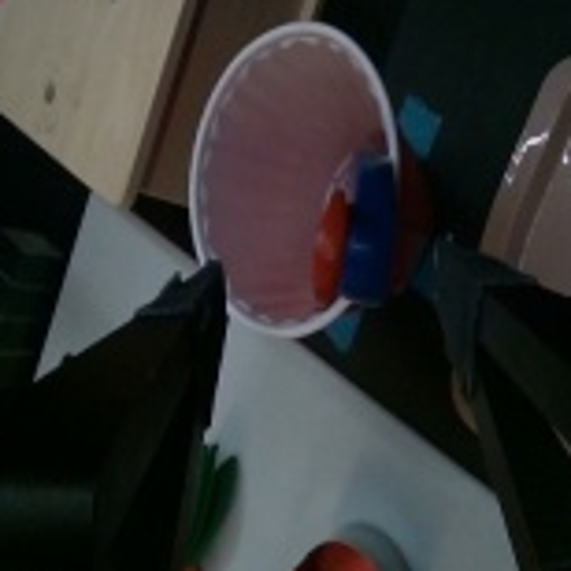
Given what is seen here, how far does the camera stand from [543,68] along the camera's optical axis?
0.296 metres

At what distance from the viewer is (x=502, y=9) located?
30.9 centimetres

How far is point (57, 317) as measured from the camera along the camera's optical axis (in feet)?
1.551

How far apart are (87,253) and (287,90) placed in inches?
9.64

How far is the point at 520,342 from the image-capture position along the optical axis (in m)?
0.101

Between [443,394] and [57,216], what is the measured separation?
337 mm

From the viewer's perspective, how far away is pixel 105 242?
451 mm

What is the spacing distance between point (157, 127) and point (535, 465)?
23.4 cm

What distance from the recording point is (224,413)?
1.248 ft

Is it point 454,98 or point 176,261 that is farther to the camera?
point 176,261

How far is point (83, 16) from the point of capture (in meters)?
0.314

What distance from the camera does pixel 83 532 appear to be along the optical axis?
0.238 feet

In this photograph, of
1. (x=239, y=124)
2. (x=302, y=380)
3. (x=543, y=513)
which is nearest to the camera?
(x=543, y=513)

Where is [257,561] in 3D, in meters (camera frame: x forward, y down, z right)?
(0.359, 0.122, -0.016)

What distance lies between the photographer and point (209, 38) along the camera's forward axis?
0.311 metres

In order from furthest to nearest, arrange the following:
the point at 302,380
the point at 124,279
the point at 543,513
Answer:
the point at 124,279 → the point at 302,380 → the point at 543,513

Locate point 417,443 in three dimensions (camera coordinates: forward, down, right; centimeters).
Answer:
(31.3, 6.2, 7.0)

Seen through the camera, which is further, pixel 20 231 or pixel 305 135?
pixel 20 231

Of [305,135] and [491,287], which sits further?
[305,135]

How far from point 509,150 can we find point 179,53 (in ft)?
0.581

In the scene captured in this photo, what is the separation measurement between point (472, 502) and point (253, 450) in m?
0.133

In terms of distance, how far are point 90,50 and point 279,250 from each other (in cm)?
13.1

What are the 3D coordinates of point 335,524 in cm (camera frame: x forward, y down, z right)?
(33.4, 9.9, 2.8)
